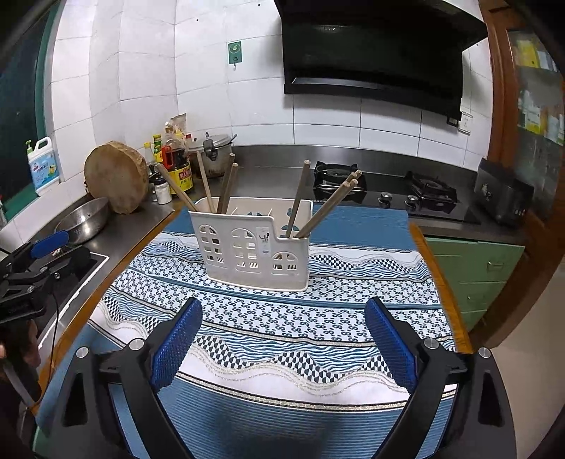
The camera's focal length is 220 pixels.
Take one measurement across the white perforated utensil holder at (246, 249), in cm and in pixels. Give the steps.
Real span ≈ 15.5 cm
Edge pixels: (247, 286), (249, 197)
Span in pixels = √((249 - 247)² + (286 - 197)²) = 89 px
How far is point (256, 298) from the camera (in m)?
0.36
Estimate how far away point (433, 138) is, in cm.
84.2
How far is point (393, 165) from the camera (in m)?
0.96
